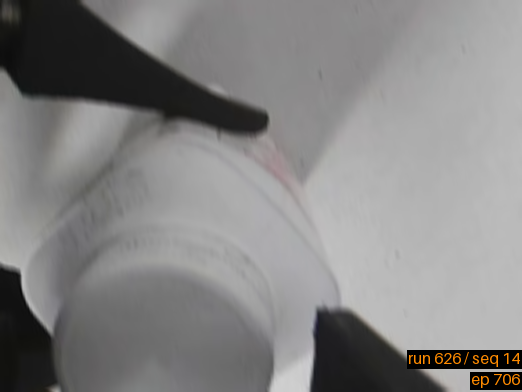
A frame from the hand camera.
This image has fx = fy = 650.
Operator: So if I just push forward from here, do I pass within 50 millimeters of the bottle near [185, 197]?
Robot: Yes.
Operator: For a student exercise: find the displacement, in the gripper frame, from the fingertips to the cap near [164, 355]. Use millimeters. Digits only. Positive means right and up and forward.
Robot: -1, +4, -3
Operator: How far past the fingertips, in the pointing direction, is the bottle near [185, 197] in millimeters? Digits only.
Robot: 26
